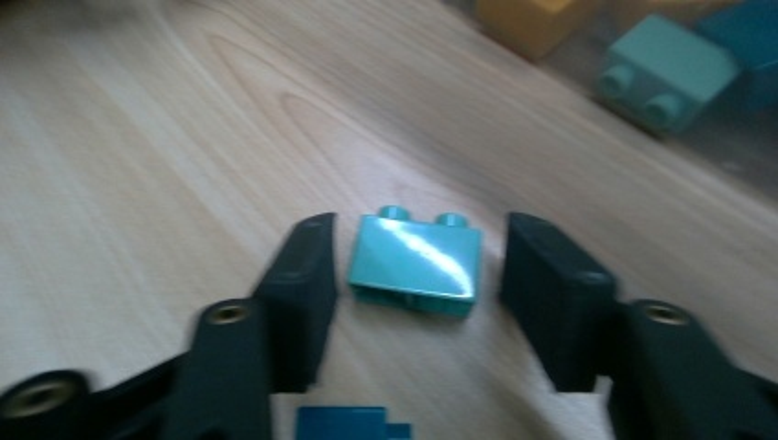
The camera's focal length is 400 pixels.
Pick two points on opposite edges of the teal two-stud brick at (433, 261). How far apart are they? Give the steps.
Physical size ~ 2.7 cm
Opposite edges: (355, 249), (480, 269)
Size in pixels = sqrt((480 - 355)**2 + (269 - 249)**2) = 127 px
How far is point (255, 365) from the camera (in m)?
0.055
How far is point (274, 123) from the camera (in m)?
0.141
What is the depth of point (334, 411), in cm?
7.2
